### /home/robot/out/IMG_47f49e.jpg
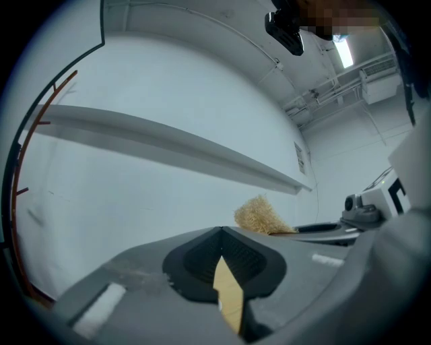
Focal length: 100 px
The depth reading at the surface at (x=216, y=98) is 725 millimeters.
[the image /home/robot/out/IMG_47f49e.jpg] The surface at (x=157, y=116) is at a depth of 446 millimeters.
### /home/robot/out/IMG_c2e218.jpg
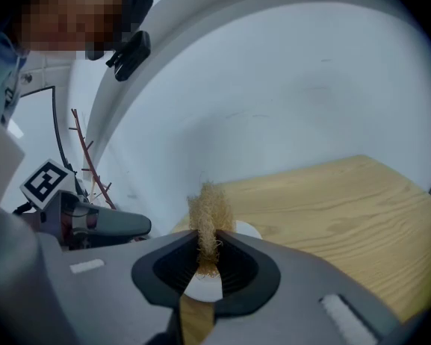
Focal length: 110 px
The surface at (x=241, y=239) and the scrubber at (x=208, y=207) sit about 46 millimeters from each other.
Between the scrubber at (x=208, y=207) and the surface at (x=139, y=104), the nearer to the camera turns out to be the scrubber at (x=208, y=207).
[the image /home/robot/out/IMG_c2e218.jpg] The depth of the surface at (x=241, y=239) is 83 millimeters.
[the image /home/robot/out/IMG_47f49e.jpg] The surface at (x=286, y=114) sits 1848 millimeters from the camera.
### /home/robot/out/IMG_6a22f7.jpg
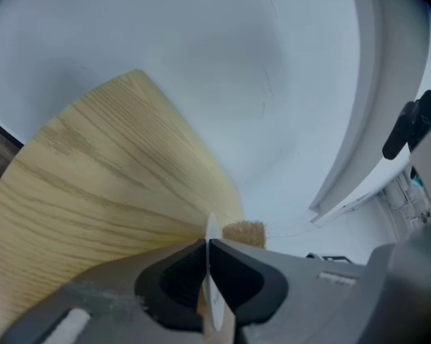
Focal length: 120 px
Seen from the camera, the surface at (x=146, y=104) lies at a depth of 178 millimeters.
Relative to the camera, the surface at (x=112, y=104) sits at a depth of 113 millimeters.
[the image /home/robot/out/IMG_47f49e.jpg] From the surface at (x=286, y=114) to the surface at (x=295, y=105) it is 300 millimeters.
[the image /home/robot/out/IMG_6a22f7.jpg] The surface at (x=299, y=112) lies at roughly 338 millimeters from the camera.
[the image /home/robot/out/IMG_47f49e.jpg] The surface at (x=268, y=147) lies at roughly 922 millimeters from the camera.
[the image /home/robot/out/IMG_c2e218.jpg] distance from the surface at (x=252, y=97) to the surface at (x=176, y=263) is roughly 428 millimeters
